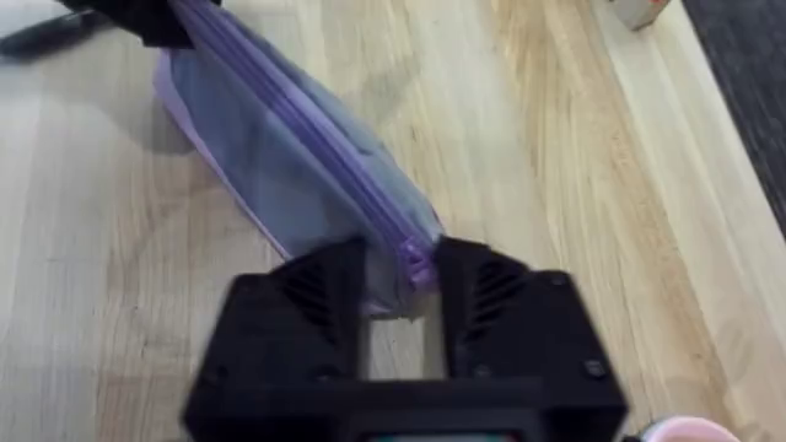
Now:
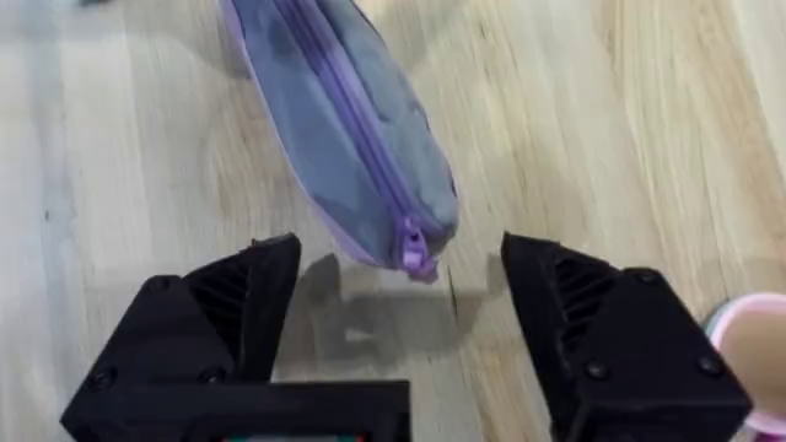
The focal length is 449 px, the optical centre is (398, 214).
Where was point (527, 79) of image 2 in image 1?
[453, 181]
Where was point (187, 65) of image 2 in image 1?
[102, 134]
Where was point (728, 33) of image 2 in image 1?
[637, 158]
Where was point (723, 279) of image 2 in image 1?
[647, 397]
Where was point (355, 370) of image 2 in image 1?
out of view
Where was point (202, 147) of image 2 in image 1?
[99, 220]
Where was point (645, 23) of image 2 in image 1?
[563, 142]
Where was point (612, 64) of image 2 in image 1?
[534, 175]
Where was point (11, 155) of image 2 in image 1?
out of view
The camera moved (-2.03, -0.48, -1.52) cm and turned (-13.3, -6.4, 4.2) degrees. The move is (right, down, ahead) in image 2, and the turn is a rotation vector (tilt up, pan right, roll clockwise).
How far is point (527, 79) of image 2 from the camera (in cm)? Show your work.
Same point in image 1: (453, 181)
Lens distortion: small
Corrected for the turn = (453, 181) rotated by (13.3, 6.4, -4.2) degrees = (502, 64)
Shift in x = 502 - 527 = -25 px
Pixels from centre = 502 - 398 = 104 px
Depth = (focal length * move right - pixels from centre * move ahead) / shift = (449 * (-2.03) - 104 * (-1.52)) / (-25) = (-911.47 - (-158.08)) / (-25) = -753.39 / (-25) = 30.1 cm
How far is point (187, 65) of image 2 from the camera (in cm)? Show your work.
Same point in image 1: (102, 134)
Lens distortion: small
Corrected for the turn = (102, 134) rotated by (13.3, 6.4, -4.2) degrees = (145, 50)
Shift in x = 145 - 187 = -42 px
Pixels from centre = 145 - 398 = -253 px
Depth = (focal length * move right - pixels from centre * move ahead) / shift = (449 * (-2.03) - (-253) * (-1.52)) / (-42) = (-911.47 - 384.56) / (-42) = -1296.03 / (-42) = 30.9 cm
